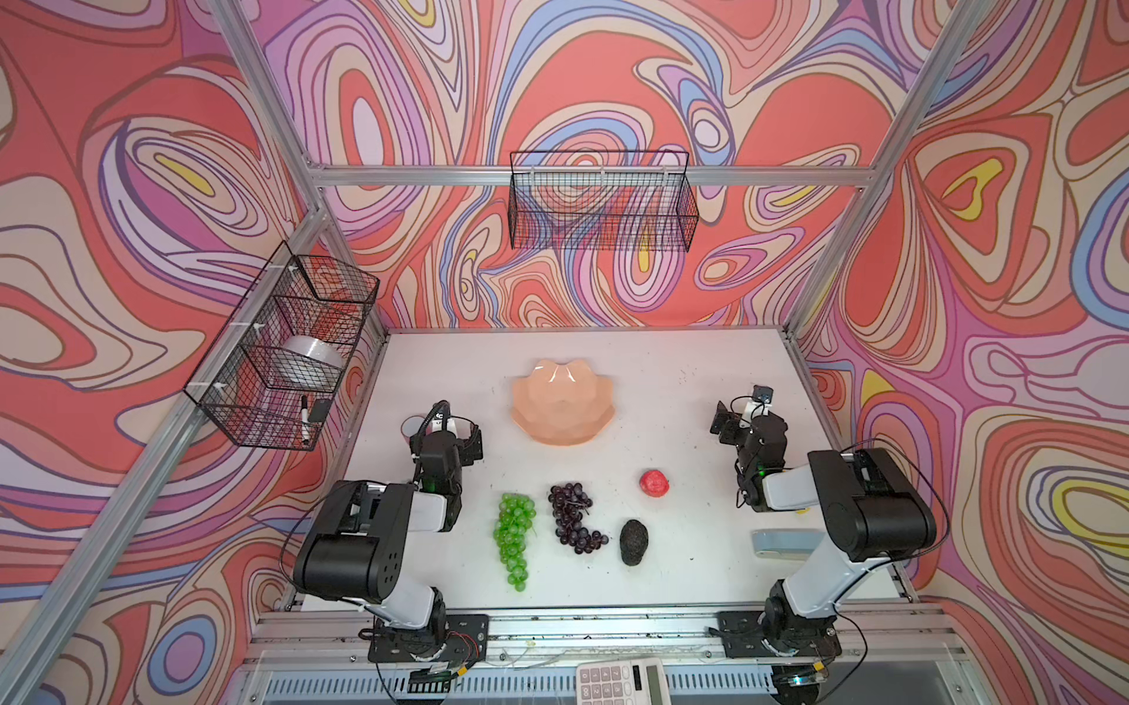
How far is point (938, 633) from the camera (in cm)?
77.3
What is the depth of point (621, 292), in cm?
119.3
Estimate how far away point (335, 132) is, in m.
0.86
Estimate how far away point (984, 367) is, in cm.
69.2
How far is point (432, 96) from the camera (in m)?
0.82
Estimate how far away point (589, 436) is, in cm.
97.4
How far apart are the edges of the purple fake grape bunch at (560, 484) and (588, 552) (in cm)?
13.8
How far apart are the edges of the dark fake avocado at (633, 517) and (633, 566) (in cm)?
8.8
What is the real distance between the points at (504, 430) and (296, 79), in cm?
80.4
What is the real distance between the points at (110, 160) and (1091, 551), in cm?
132.7
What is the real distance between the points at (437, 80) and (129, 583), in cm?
90.4
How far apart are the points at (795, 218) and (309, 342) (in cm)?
108.8
